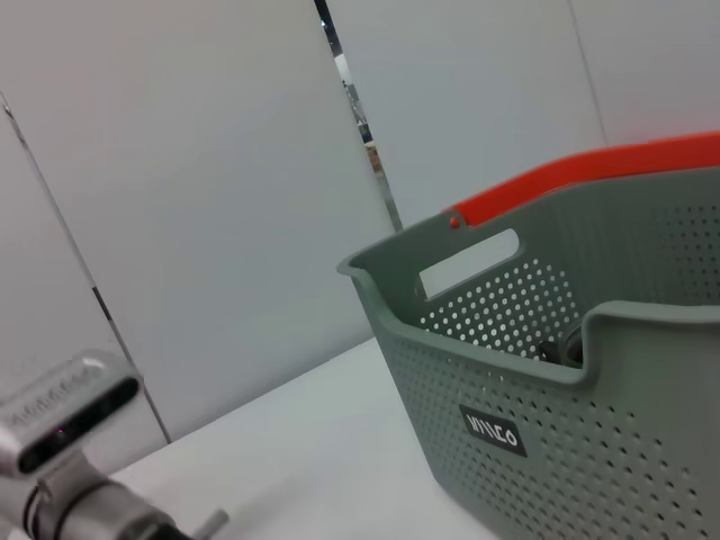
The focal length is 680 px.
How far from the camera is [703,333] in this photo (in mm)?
235

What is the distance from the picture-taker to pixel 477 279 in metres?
0.592

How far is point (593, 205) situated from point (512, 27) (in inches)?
7.42

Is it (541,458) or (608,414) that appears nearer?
(608,414)

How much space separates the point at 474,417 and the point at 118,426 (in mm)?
603

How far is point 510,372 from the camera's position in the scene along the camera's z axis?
33.8 cm

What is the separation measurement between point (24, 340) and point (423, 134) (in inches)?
21.21

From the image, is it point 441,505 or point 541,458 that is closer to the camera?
point 541,458

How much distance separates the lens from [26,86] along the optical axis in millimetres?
789

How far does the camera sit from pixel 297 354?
0.940 meters

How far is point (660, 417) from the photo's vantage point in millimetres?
273

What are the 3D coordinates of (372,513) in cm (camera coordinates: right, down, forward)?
(0.5, 19.4, 55.0)

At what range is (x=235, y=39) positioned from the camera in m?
0.865

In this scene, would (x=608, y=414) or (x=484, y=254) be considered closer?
(x=608, y=414)

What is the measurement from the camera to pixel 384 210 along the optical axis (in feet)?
3.179

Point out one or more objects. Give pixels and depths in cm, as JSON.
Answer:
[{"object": "bin", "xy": [540, 339], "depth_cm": 61.5}]

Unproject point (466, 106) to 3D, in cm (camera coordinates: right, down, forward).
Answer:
(10.9, -18.2, 74.8)

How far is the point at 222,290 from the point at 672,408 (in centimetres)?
70.0
